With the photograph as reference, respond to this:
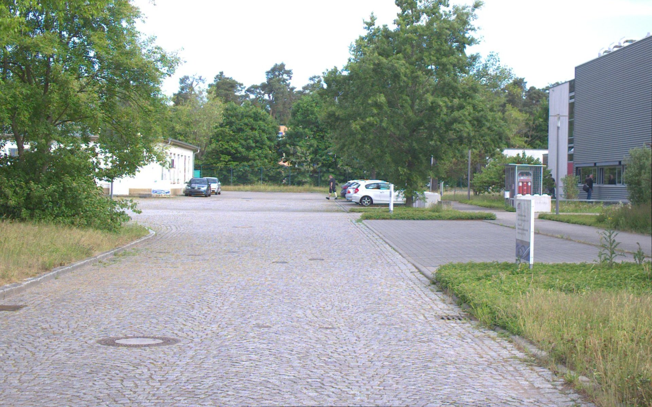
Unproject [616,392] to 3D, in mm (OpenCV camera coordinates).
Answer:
(2029, 1334, 8074)

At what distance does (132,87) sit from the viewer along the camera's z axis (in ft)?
89.1

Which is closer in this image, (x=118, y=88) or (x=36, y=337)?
(x=36, y=337)

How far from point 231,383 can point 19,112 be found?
56.6ft

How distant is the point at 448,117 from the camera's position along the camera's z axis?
5278cm

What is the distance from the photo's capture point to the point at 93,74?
2563cm

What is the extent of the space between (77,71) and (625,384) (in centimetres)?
2044

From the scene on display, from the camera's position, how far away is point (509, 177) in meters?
68.6

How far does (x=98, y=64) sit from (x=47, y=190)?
3012 millimetres

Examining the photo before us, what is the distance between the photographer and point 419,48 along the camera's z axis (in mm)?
53408

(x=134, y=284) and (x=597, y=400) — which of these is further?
(x=134, y=284)

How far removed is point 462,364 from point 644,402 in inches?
99.2

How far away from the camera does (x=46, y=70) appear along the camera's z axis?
26487 mm

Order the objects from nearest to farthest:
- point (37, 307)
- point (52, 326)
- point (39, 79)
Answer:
point (52, 326)
point (37, 307)
point (39, 79)

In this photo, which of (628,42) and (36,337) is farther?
(628,42)

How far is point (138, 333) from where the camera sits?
39.2 ft

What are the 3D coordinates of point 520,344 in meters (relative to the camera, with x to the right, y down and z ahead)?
(1.96, 1.44, 11.59)

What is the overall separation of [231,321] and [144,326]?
1.11m

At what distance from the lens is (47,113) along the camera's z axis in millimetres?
25316

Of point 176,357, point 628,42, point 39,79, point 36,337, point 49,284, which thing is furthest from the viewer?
point 628,42

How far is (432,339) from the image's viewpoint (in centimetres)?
1172

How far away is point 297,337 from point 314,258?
38.0 ft

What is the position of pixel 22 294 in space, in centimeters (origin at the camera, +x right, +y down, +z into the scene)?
(-403, 126, 1555)
